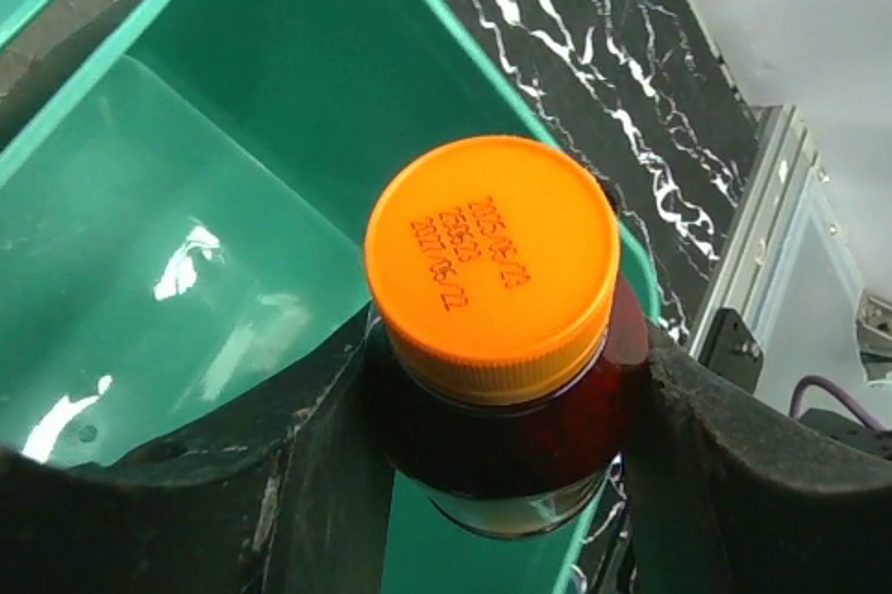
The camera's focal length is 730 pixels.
How wide is the orange cap at (491, 235) where the fingers would close on it (cm)? A rough figure will do.
3 cm.
